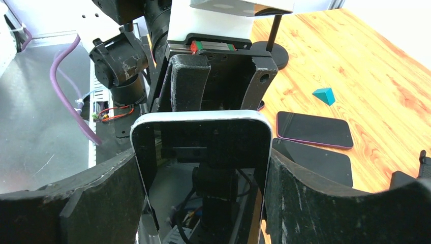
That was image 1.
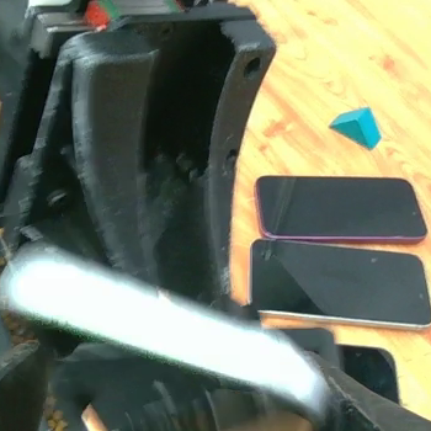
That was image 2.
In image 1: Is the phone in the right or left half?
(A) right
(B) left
A
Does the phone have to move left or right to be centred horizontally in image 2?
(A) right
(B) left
B
